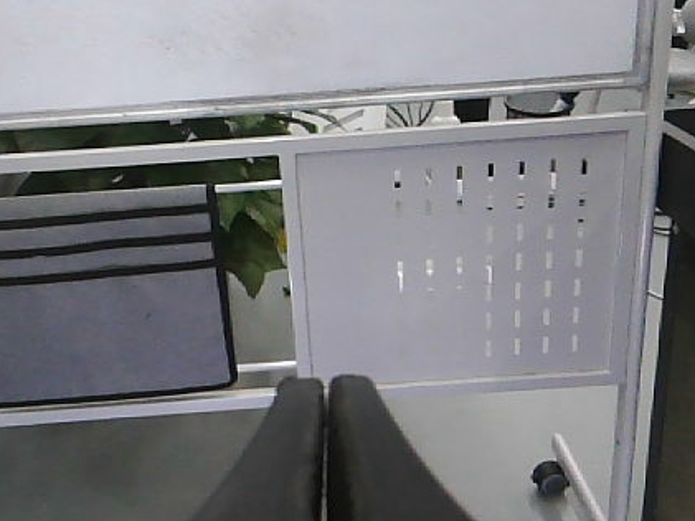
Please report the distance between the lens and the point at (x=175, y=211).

101.3 cm

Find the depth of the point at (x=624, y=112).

99.5 cm

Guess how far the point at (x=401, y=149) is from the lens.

100.8 cm

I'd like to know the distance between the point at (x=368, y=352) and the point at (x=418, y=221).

20.0 cm

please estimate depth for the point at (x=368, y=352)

112.4 cm

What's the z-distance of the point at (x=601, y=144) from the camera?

102.0 cm

